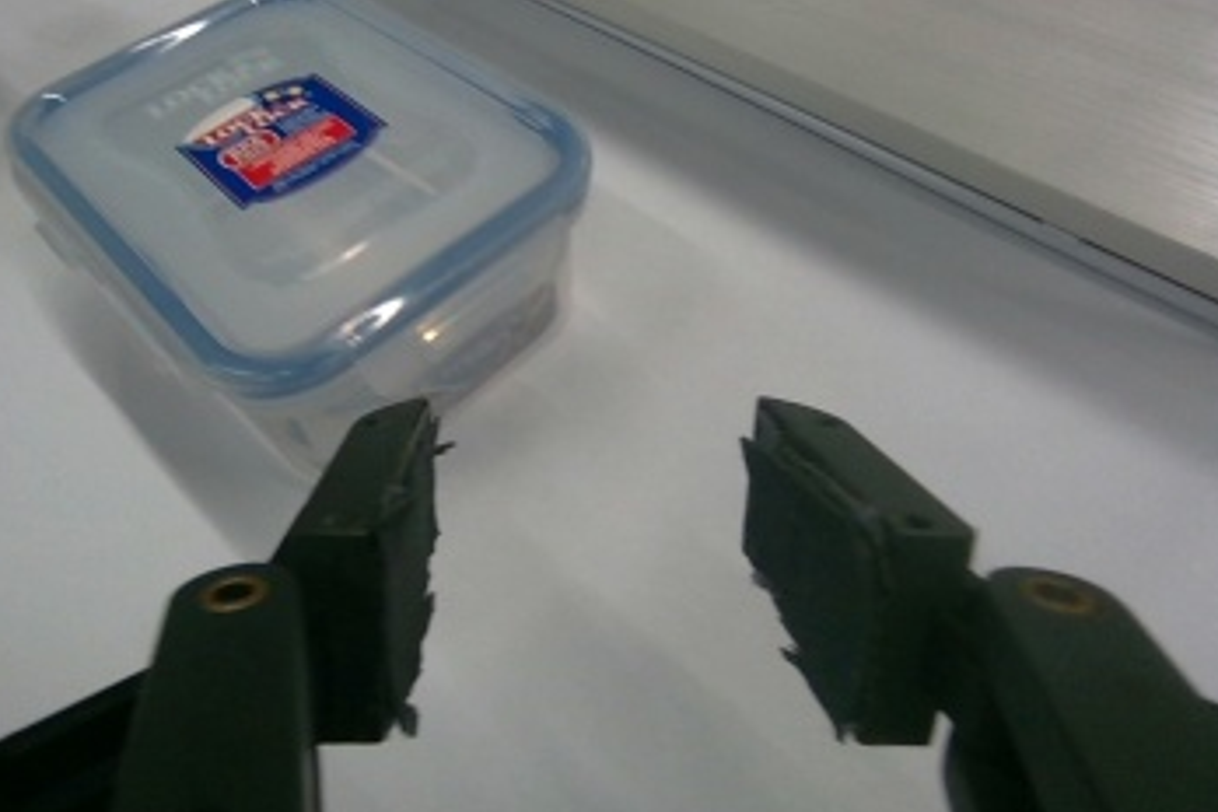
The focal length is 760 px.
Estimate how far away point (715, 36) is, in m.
0.237
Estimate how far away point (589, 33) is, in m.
0.268
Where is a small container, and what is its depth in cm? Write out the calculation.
Location: (302, 187)
Endpoints: (133, 335), (477, 70)
Apparent size = sqrt((477 - 133)**2 + (335 - 70)**2) = 434 px
Actual size ~ 9.4 cm
Distance from the camera = focal length * actual size / apparent size = 760 * 9.4 / 434 = 16.5 cm
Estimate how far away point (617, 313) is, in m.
0.197
